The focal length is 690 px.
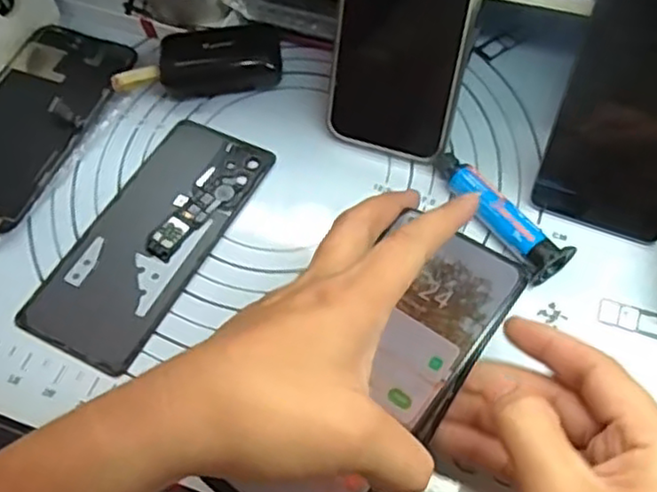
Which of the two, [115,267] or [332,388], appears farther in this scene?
[115,267]

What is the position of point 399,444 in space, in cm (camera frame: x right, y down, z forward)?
(2.5, 7.0, 24.3)

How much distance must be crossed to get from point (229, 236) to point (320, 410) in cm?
18.4

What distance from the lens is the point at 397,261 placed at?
0.913 ft

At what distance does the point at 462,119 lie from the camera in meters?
0.43

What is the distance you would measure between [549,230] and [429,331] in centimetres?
12.5

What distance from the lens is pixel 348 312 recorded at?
0.26 m

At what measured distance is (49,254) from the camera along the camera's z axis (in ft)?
1.29

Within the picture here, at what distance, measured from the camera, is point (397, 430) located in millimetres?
246

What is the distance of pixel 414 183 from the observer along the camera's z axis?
1.342 ft

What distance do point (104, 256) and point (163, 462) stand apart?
0.626 ft

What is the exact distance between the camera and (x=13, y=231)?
0.40 m

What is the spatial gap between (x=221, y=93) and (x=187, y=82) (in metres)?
0.02

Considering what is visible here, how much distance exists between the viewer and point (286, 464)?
0.23m

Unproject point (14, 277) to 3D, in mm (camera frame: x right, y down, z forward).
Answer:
(-170, 17, 387)

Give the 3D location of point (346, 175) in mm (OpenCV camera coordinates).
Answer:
(11, -43, 414)

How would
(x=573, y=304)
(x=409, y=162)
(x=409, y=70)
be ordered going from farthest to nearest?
(x=409, y=70) > (x=409, y=162) > (x=573, y=304)

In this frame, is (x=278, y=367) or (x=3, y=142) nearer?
(x=278, y=367)

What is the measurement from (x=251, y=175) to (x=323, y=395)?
0.687 feet

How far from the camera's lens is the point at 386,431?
0.792ft

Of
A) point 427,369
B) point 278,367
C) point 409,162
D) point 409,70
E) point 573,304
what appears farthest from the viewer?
point 409,70

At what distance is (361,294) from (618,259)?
0.18m

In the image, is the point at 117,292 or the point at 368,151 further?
the point at 368,151
